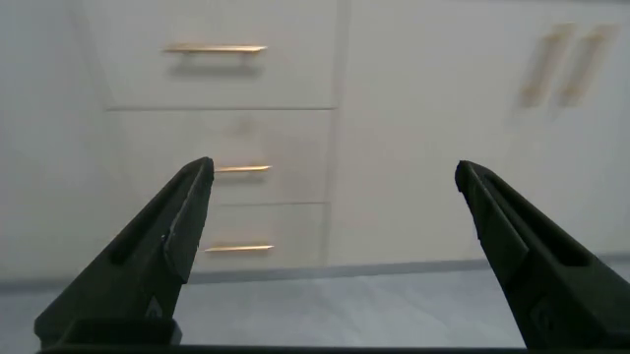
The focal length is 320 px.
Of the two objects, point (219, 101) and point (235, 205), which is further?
point (235, 205)

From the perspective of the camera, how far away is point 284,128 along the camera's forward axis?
692mm

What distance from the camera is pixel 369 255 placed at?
96.3 centimetres

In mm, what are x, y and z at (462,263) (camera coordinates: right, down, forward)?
(479, 281, 1037)

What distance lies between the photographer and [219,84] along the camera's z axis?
0.621m

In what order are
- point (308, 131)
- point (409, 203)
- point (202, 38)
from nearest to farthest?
point (202, 38), point (308, 131), point (409, 203)

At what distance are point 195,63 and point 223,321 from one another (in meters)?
0.682

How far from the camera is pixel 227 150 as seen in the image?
0.709 metres

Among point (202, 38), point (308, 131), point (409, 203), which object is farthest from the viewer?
point (409, 203)

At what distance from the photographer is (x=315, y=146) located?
0.726 metres

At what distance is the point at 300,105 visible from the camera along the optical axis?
665 millimetres

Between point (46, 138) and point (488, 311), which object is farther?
point (488, 311)

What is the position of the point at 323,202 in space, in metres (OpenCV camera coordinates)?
(0.024, 0.065, 0.823)

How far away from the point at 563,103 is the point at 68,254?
1.281 metres

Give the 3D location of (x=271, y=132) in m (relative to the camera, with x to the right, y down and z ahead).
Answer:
(-0.092, -0.096, 0.695)

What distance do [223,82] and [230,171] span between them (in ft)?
0.667

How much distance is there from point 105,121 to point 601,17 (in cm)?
98.4

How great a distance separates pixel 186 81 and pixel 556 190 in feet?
3.179

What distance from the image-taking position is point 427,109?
0.697m

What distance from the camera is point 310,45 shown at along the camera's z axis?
0.597 metres

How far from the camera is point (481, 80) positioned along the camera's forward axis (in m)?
0.671

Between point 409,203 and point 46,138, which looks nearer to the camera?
point 46,138

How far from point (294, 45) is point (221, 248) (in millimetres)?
567
